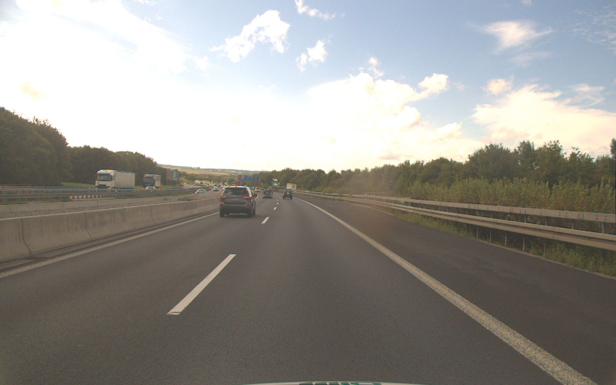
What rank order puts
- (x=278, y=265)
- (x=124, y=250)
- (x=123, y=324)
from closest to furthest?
1. (x=123, y=324)
2. (x=278, y=265)
3. (x=124, y=250)

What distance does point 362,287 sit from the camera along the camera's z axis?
8.37m

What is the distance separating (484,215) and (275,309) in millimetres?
15167

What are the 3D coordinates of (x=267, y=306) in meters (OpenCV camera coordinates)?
(-0.62, 1.50, 6.95)

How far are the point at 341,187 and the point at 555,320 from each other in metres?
68.3

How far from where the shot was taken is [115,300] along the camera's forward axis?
23.6ft

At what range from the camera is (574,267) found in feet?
35.2

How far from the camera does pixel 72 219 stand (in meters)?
14.4

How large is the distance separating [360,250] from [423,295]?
5.96m

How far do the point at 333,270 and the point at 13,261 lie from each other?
22.2 feet

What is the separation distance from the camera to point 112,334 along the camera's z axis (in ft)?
18.2

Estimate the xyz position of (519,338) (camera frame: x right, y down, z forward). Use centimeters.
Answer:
(219, 151, 548)

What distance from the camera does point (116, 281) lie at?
28.4 ft

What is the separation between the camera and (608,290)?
27.4 feet

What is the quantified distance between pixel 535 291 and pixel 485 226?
40.9ft

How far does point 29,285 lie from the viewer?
8.26m

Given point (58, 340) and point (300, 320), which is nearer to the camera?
point (58, 340)

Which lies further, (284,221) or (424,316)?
(284,221)

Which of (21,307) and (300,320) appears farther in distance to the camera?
(21,307)

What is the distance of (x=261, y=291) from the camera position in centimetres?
792

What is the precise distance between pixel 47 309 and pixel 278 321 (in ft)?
10.0

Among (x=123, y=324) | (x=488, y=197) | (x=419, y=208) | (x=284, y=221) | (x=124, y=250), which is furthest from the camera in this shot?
(x=419, y=208)

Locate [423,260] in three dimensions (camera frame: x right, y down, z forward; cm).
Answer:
(247, 153, 1159)
